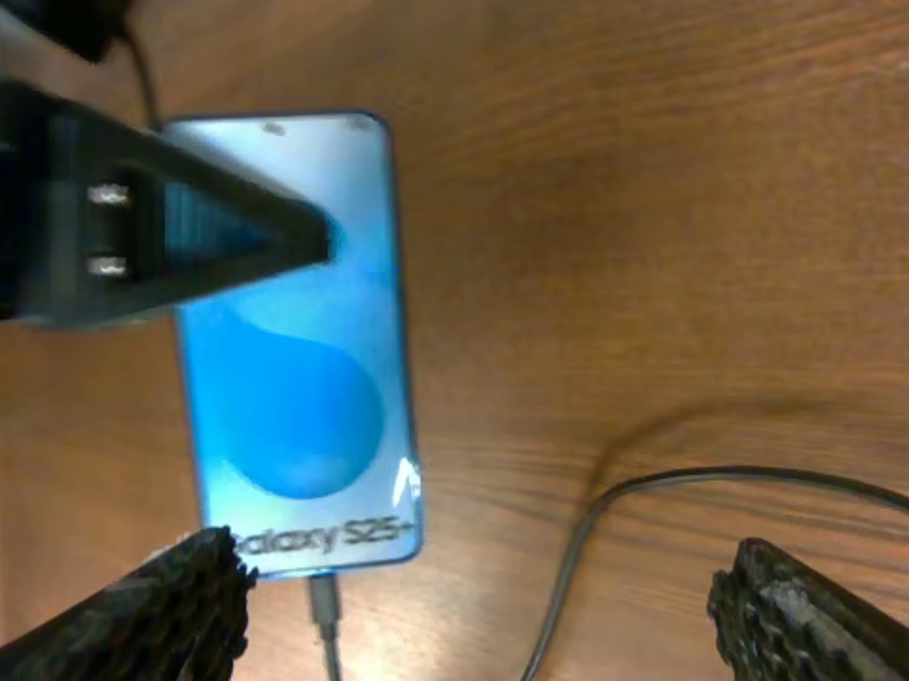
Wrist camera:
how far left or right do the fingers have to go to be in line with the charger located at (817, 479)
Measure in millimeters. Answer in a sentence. The left/right displacement of the charger located at (817, 479) relative to the tool tip is 112mm right.
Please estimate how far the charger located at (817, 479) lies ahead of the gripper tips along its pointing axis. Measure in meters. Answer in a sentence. Looking down the gripper's axis, the fingertips are behind the charger located at (817, 479) by 0.099m.
